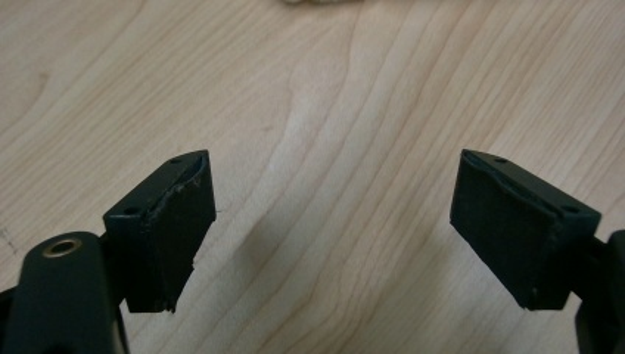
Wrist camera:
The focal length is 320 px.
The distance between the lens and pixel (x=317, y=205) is 118 mm.
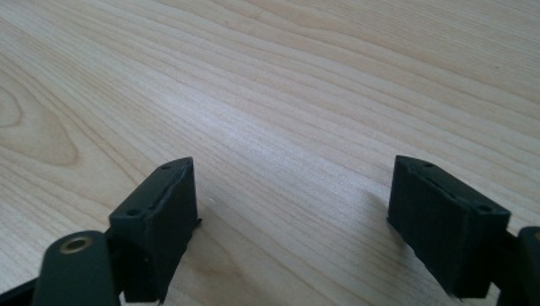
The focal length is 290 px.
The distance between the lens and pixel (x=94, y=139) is 123 mm.
